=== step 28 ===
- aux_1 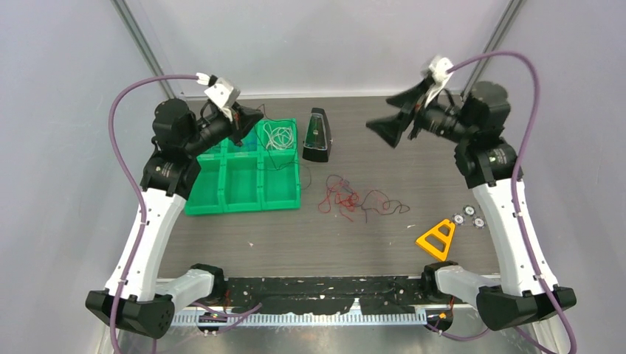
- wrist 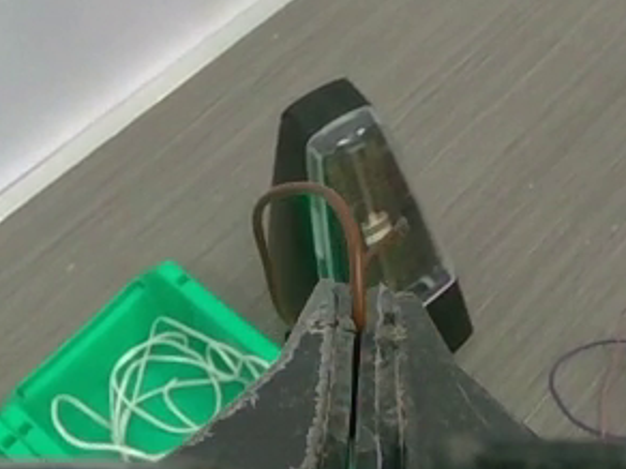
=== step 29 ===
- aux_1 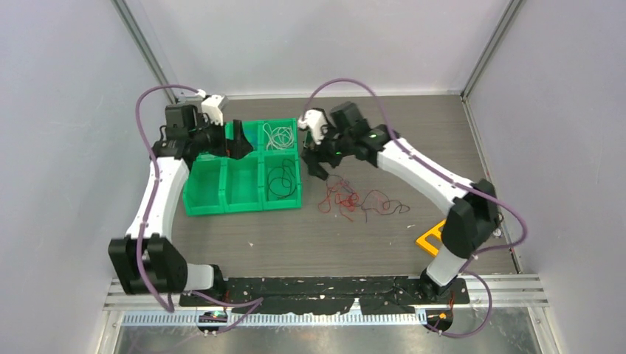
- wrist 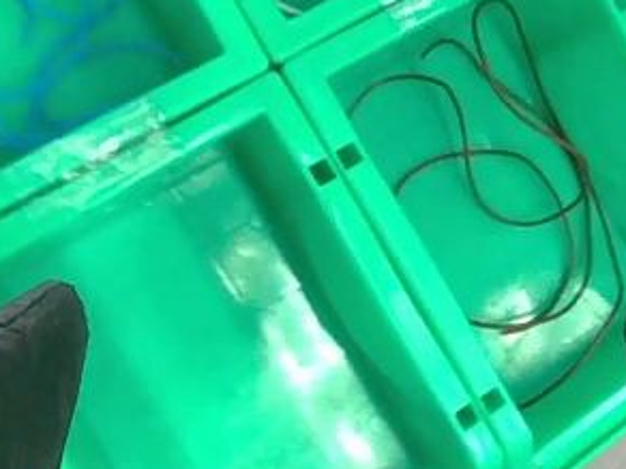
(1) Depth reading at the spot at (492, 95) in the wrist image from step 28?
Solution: Roughly 26.6 inches from the viewpoint.
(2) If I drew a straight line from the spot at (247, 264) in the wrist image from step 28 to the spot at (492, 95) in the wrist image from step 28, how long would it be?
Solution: It comes to 8.7 inches.
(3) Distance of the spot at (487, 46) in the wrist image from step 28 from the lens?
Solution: About 27.7 inches.
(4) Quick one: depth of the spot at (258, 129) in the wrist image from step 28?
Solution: 27.2 inches.
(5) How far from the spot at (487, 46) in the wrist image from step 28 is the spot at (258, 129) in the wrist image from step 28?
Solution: Roughly 7.4 inches.
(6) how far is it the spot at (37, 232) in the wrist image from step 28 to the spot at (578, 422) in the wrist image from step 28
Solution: Close to 15.3 inches.
